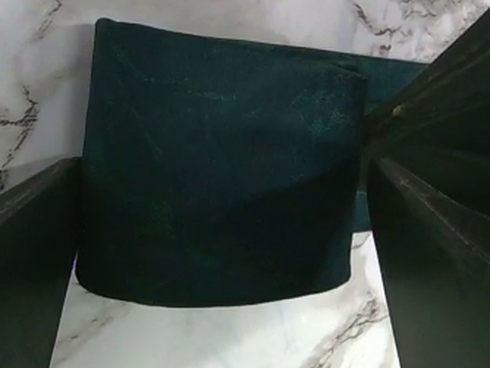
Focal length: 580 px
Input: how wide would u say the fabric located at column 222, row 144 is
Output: I'd put it at 7.1 centimeters.
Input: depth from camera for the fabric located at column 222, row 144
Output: I'd say 13.5 centimeters.
